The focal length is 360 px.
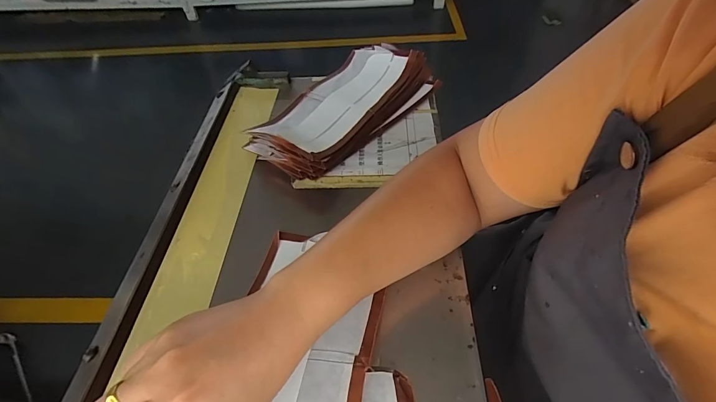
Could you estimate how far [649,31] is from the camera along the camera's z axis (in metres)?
0.18

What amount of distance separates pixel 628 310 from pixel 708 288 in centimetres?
4.3

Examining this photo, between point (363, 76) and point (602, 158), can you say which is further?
point (363, 76)

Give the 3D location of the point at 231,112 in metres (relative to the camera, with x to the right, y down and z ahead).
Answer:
(-0.172, -0.120, 0.494)

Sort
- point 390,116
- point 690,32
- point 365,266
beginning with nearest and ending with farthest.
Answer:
point 690,32
point 365,266
point 390,116

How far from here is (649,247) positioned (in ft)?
0.58

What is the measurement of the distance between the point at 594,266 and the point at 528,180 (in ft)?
0.30

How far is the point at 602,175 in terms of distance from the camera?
8.38 inches

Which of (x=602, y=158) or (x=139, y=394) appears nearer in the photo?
(x=139, y=394)

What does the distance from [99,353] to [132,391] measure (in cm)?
14.8

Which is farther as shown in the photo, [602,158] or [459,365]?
[459,365]

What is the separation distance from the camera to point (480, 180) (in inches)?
11.57

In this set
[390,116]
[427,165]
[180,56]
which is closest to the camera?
[427,165]

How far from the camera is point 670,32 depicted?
170mm

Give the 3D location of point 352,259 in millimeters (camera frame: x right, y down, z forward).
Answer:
(-4, 40, 251)

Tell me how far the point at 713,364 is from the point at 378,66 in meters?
0.43

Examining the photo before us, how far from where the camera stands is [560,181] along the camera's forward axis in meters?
0.24

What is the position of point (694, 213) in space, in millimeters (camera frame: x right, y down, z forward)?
(152, 6, 164)

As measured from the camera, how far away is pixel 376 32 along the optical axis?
2358 mm

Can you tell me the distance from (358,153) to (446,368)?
246 millimetres

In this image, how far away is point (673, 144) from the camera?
0.564 feet

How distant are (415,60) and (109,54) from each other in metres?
2.60

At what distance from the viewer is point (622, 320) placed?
146mm
